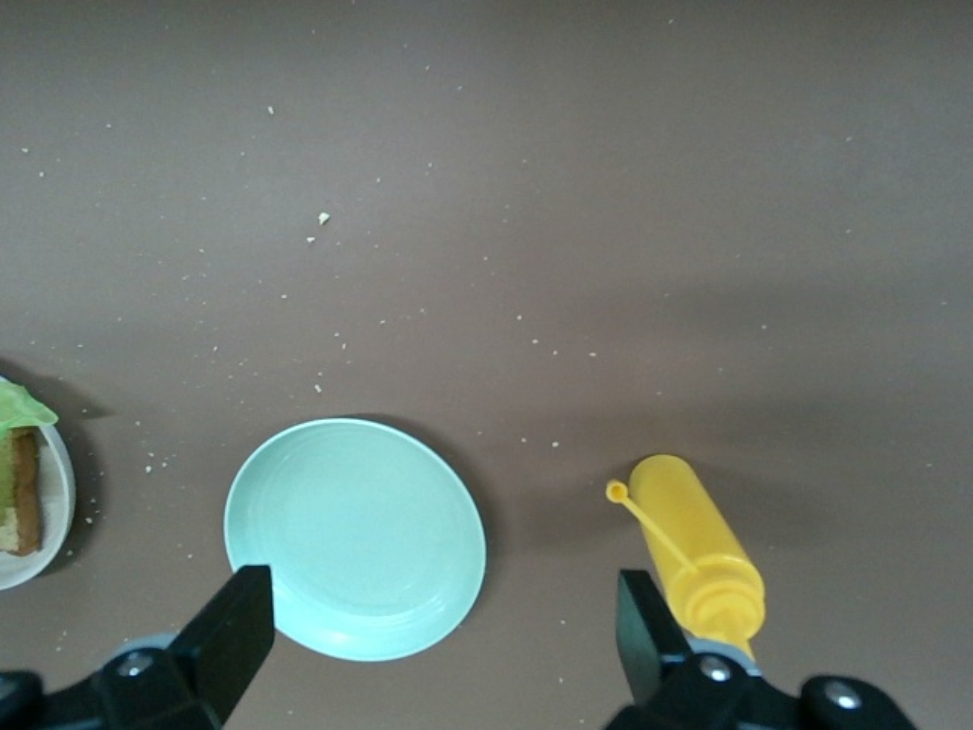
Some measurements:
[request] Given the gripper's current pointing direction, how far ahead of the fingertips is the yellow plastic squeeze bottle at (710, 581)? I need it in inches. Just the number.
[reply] 4.2
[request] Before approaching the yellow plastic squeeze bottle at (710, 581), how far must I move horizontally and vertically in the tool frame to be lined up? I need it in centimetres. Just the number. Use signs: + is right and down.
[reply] (11.7, 5.5)
